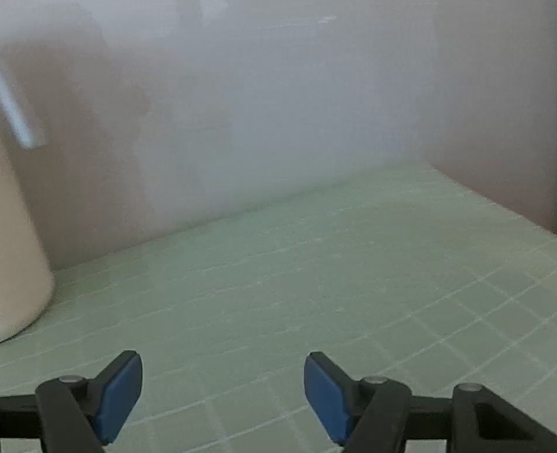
point (x=223, y=250) camera range:
41 cm
estimated depth of point (x=482, y=375):
23 cm
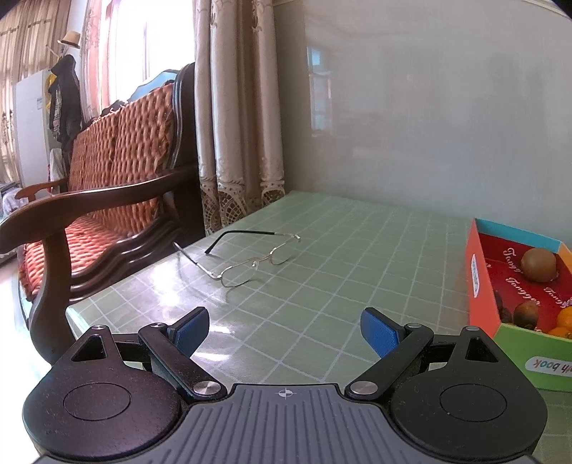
point (x=232, y=248) camera range:
38 cm
estimated depth of point (x=463, y=183):
46 cm
